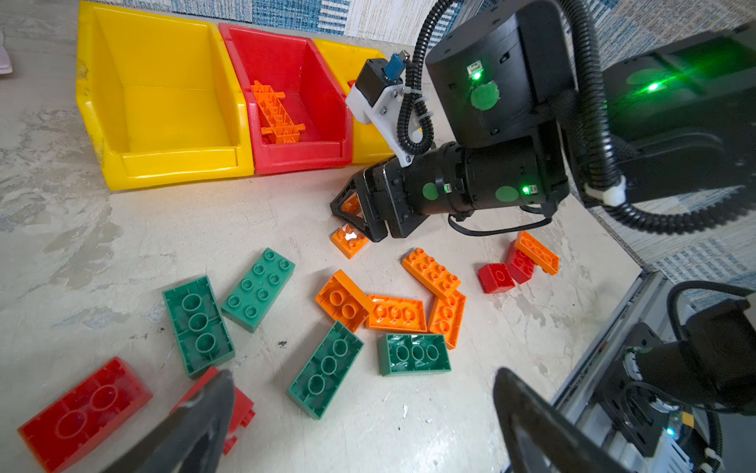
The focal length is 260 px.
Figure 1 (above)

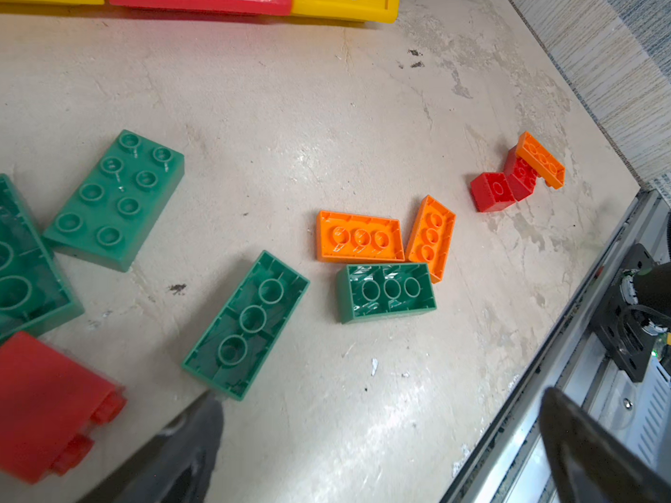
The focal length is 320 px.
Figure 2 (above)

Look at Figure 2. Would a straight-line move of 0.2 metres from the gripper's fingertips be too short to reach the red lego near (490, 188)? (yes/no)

Yes.

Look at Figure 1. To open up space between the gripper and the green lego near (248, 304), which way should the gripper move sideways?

Right.

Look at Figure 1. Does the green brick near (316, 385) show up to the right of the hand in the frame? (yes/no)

No.

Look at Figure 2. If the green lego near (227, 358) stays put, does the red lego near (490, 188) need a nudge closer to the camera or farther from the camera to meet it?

Closer.

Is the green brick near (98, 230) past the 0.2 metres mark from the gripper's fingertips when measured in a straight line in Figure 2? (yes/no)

No.

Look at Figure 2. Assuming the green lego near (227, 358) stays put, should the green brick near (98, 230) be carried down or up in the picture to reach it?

Down.

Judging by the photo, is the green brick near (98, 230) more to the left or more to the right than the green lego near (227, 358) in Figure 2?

Left.

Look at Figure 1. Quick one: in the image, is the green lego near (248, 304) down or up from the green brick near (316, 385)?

Up.

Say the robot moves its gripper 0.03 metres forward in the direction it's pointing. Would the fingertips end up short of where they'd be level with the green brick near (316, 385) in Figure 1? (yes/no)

Yes.

